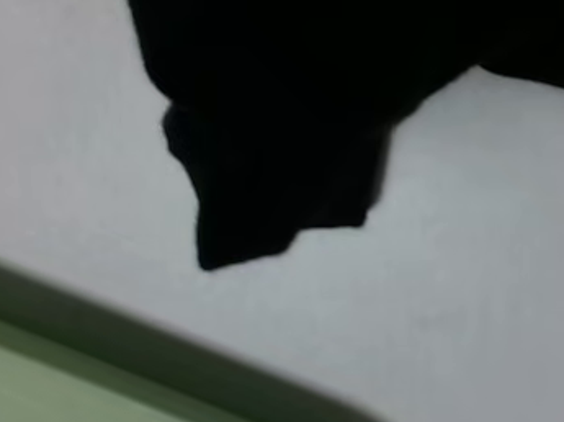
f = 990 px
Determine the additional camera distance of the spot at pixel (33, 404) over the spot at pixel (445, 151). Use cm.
about 4.2 cm
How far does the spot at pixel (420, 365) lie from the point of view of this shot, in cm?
about 20.3 cm
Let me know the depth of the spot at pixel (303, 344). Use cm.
about 20.8 cm
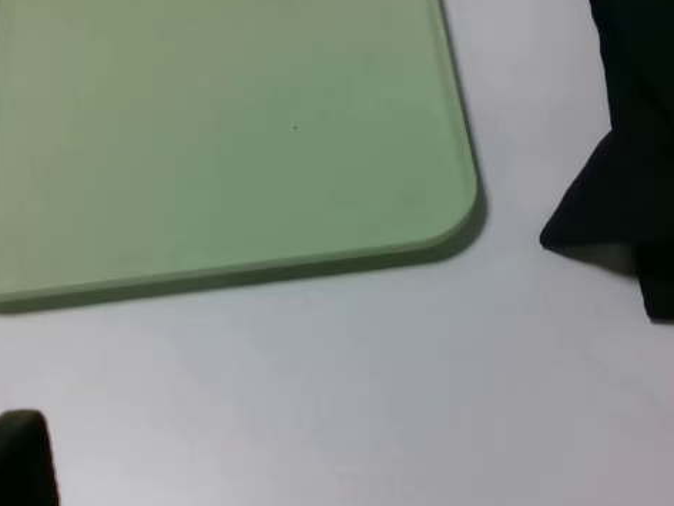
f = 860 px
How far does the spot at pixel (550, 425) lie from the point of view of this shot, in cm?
about 36.2 cm
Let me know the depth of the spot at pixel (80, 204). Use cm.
about 43.4 cm
